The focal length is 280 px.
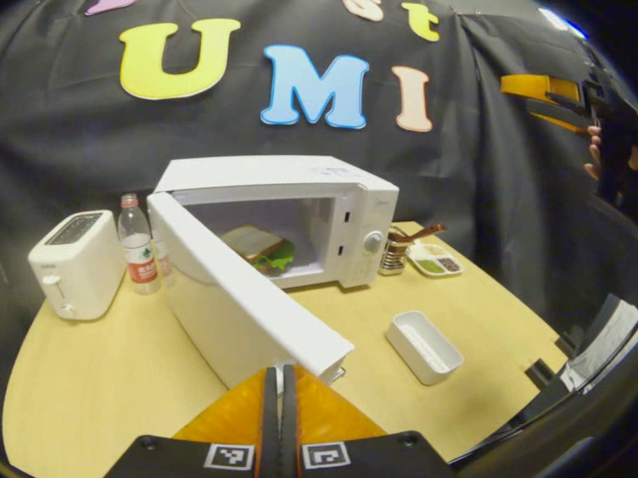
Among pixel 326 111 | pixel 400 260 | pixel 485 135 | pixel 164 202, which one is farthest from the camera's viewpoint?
pixel 485 135

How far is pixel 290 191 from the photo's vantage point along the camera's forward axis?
0.45 m

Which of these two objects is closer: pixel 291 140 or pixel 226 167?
pixel 226 167

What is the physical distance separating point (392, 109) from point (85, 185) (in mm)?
1044

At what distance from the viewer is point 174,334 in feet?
1.37

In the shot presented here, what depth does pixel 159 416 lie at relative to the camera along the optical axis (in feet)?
0.84

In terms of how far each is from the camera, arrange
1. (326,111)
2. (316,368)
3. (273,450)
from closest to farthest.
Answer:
(273,450) → (316,368) → (326,111)

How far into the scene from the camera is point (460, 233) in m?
1.11

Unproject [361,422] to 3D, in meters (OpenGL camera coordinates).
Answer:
(0.020, -0.080, -0.082)

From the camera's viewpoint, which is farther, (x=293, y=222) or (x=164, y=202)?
(x=293, y=222)

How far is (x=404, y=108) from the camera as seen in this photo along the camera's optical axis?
872 millimetres

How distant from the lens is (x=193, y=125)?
24.98 inches

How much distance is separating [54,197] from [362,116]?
1038 millimetres

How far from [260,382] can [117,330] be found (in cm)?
46.1

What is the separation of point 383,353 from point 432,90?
1.06 meters

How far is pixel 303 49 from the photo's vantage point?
64.9cm

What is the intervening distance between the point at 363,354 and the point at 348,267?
0.21 m

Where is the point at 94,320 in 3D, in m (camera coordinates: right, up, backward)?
(-0.447, -0.189, -0.386)

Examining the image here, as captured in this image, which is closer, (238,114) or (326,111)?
(238,114)

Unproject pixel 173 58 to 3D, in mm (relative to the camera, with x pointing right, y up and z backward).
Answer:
(-371, 585, -509)

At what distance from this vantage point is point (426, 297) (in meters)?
0.61

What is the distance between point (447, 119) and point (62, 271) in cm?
133.2

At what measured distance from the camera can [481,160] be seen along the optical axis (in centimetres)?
99.1
